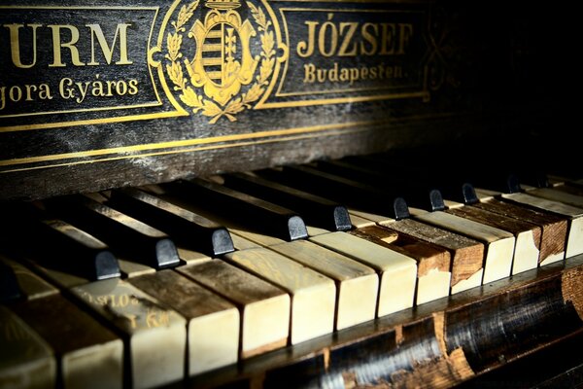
Prompt: Which one's nearer, the black piano key located at (340, 190) or the worn white key located at (249, 302)? Use a full sentence.
Response: Between the black piano key located at (340, 190) and the worn white key located at (249, 302), the one that comes first in depth is the worn white key.

Prompt: What distance separates the black piano key located at (340, 190) from the worn white key located at (249, 302)? Use a full sentence.
Response: The black piano key located at (340, 190) and the worn white key located at (249, 302) sit about 143 millimetres from each other.

Prompt: Can you measure point (136, 93) to point (109, 12)? Use a full sentence.
Response: The real-world distance between point (136, 93) and point (109, 12) is approximately 40 millimetres.

Prompt: What's the camera depth reading for point (109, 12)? Use a full sentence.
Response: The camera's distance to point (109, 12) comes out to 535 millimetres.

Prompt: Check: point (105, 263) nearer than 1000 millimetres to camera? (Y/N)
Response: Y

Prompt: For this photo, is point (77, 319) or point (136, 93) closer to the camera? Use a full sentence.
Response: Out of point (77, 319) and point (136, 93), closest to the camera is point (77, 319).

